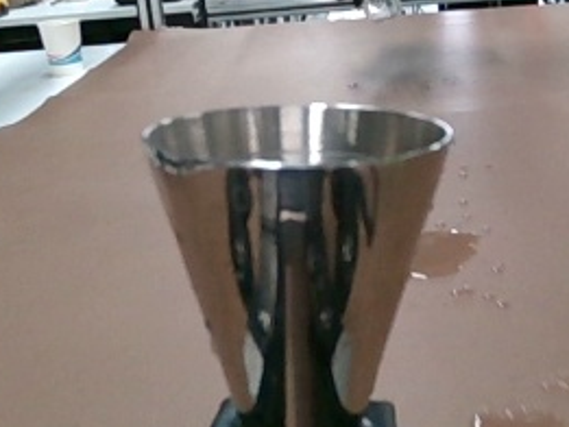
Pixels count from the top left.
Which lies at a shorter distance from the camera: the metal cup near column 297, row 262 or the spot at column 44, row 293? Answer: the metal cup near column 297, row 262
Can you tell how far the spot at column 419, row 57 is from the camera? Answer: 1.21 m
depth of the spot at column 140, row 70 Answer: 1.32 m
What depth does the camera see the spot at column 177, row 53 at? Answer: 1.42 m
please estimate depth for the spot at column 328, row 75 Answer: 1.15 m
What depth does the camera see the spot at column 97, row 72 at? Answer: 1.33 m
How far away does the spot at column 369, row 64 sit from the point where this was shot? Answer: 1.19 m
